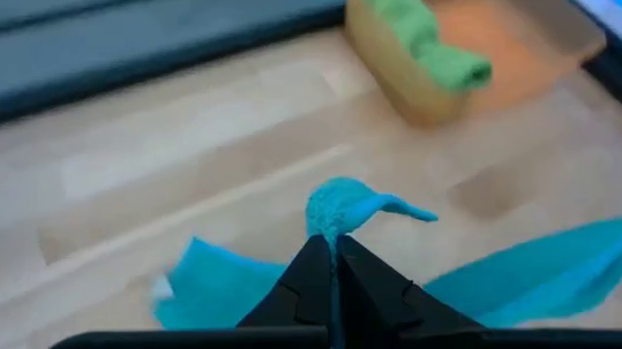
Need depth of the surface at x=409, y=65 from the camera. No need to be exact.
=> 39 cm
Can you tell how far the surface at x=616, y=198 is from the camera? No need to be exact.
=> 42 cm
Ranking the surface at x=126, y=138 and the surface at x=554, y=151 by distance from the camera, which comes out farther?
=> the surface at x=554, y=151
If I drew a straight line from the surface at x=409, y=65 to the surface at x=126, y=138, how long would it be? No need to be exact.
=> 28 cm
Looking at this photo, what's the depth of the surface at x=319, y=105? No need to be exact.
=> 40 cm
